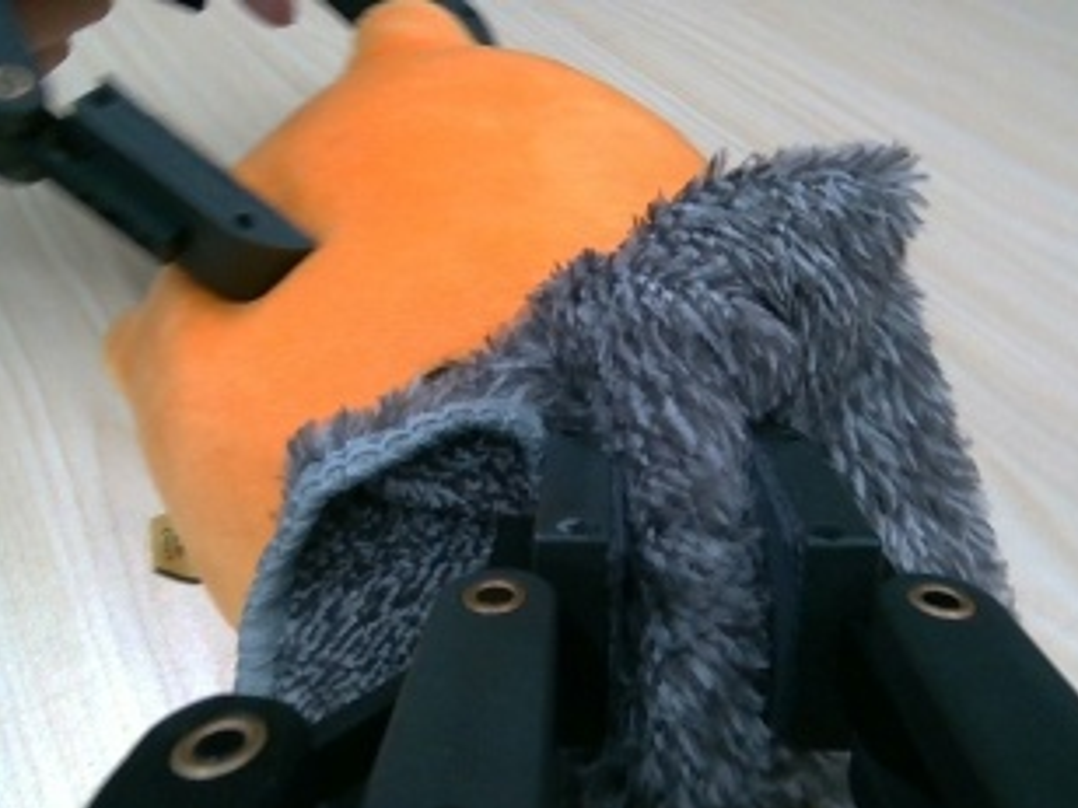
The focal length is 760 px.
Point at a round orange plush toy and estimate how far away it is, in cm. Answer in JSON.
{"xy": [467, 166], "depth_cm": 13.4}
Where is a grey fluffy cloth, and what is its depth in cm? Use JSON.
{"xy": [726, 327], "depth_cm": 8.8}
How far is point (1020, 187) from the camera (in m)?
0.297
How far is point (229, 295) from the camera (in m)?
0.133
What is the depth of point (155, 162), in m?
0.120
